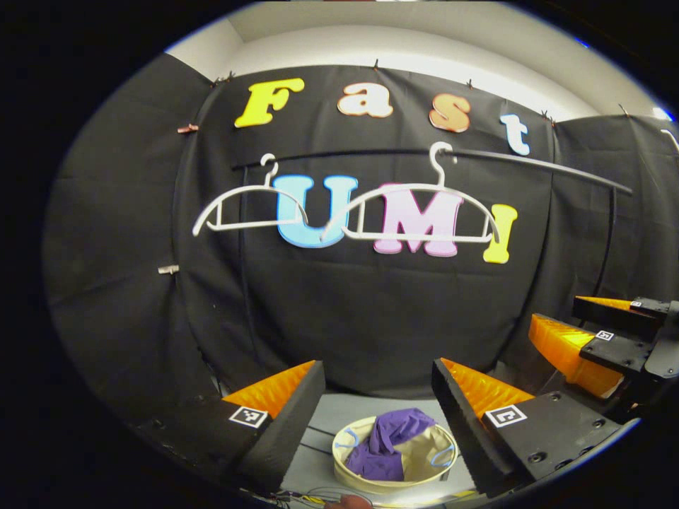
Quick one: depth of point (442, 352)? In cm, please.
That's 95.7 centimetres.
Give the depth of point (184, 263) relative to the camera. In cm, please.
I'd say 85.7 centimetres.
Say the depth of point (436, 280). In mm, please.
872 millimetres from the camera.
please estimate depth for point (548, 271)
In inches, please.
29.9 inches.
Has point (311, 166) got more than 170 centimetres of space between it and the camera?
No.
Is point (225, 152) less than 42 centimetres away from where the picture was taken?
No.
